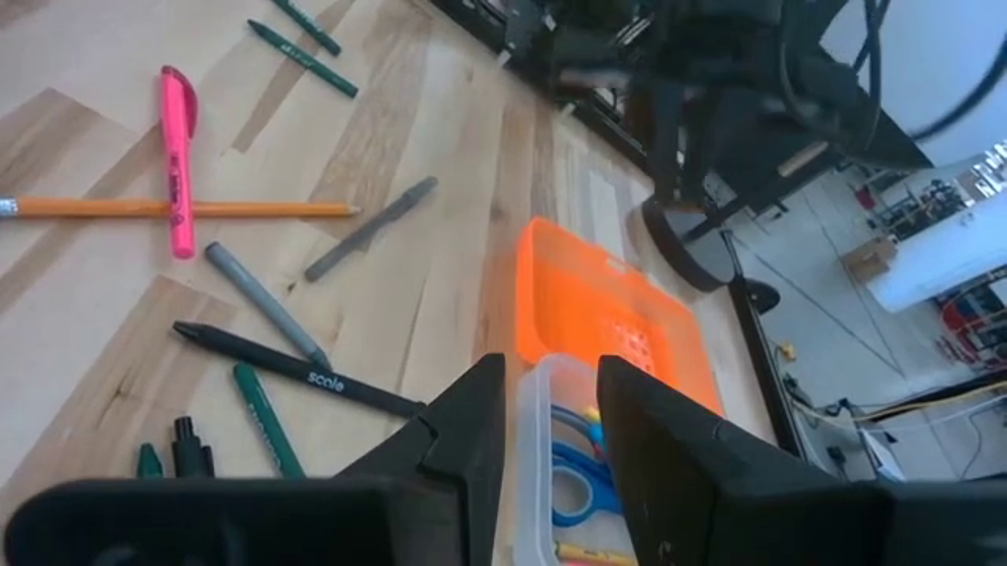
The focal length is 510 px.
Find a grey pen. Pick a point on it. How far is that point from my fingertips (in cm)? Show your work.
Where the fingertips would meet: at (555, 374), depth ~ 10.9 cm
Grey pen: at (225, 261), depth ~ 25.9 cm
Ahead = object depth - fingertip depth = 25.9 - 10.9 = 15.0 cm
Right of the fingertips ~ -15.3 cm
Down from the fingertips ~ -3.1 cm
Straight-line distance = sqrt(ahead**2 + right**2 + down**2) = sqrt(15.0**2 + (-15.3)**2 + (-3.1)**2) = 21.6 cm
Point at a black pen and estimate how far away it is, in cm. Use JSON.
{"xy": [208, 337], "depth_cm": 23.4}
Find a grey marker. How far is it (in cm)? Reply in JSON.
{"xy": [397, 209], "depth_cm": 36.6}
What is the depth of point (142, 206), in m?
0.247
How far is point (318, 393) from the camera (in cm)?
26.1
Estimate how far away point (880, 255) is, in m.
4.578
